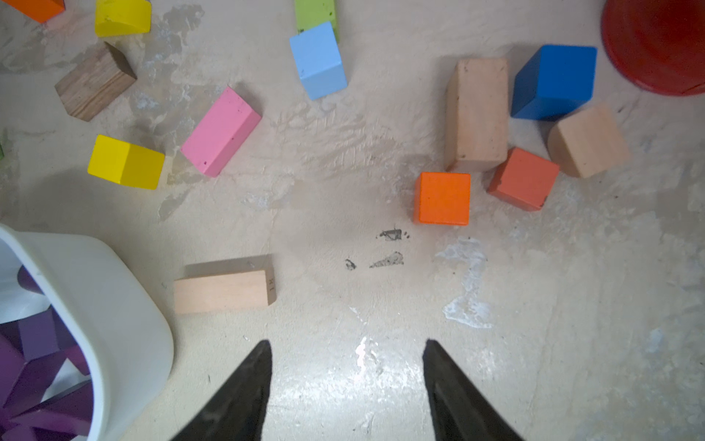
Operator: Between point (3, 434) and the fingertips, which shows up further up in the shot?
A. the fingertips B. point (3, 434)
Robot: A
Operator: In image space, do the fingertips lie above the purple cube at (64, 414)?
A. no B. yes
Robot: B
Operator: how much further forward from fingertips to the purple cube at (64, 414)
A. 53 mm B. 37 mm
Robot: B
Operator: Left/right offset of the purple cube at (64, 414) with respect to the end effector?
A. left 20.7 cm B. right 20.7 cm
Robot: A
